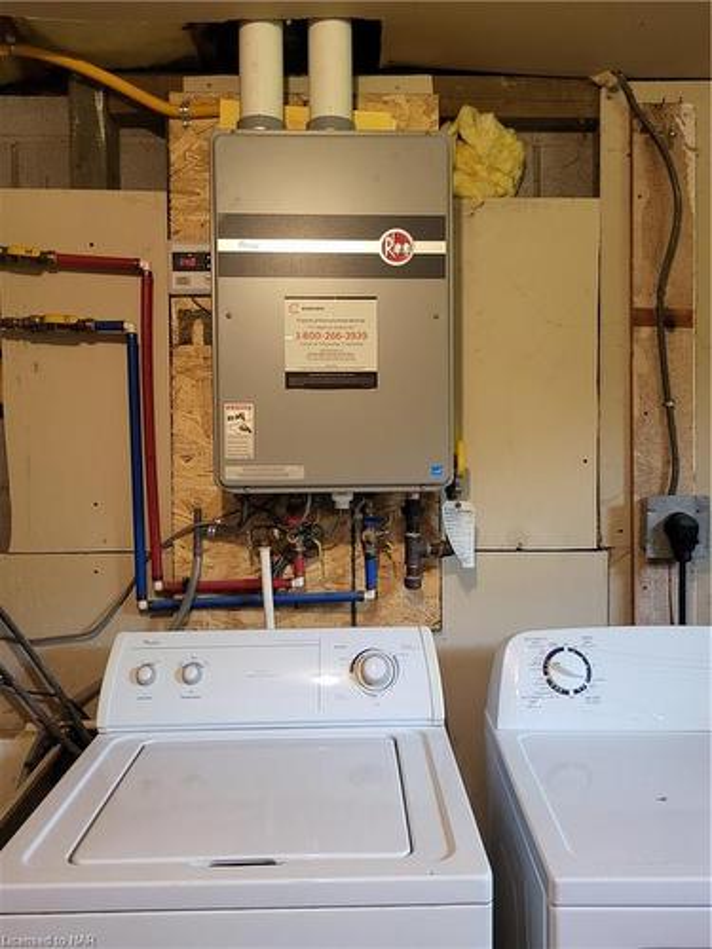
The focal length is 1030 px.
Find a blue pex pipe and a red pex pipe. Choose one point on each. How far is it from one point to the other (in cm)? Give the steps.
Blue pex pipe: pixel (137, 469), depth ≈ 187.4 cm
Red pex pipe: pixel (149, 420), depth ≈ 187.7 cm
Difference across the image ≈ 9.2 cm
Depth difference = 187.7 − 187.4 = 0.3 cm
Total distance = √(difference across the image² + depth difference²) = √(9.2² + 0.3²) = 9.2 cm
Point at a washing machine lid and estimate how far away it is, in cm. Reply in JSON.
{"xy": [253, 805], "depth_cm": 140.5}
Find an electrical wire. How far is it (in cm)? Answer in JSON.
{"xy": [663, 278], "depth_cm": 189.9}
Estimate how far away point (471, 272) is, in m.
1.910
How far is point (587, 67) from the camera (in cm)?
191.0
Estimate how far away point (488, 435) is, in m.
1.923
